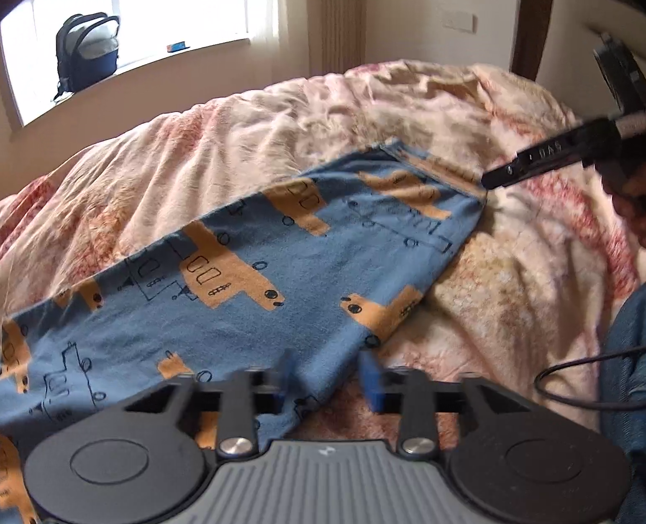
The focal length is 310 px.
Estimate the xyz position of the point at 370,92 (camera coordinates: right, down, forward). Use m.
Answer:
(0.071, -0.264, 0.424)

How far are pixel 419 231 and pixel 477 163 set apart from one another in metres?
0.165

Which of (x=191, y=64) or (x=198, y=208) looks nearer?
(x=198, y=208)

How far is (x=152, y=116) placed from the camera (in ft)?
4.110

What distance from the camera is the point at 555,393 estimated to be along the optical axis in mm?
150

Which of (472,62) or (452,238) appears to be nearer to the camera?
(452,238)

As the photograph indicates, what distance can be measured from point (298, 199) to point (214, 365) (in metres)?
0.151

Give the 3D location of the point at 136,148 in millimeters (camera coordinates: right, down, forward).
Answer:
(-237, -148, 324)

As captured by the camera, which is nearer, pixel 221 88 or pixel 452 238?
pixel 452 238

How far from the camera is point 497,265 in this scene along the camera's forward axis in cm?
21.1

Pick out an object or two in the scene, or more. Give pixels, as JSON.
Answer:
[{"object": "dark backpack", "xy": [88, 52]}, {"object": "black cable", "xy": [583, 404]}]

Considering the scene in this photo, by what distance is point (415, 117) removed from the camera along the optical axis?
37.9 cm

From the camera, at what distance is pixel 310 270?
21.3 centimetres

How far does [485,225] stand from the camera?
0.831ft

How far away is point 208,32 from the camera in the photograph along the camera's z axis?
145.6cm

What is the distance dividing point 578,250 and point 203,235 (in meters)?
0.340

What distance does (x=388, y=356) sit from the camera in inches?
6.89

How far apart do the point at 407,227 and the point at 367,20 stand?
169.2cm
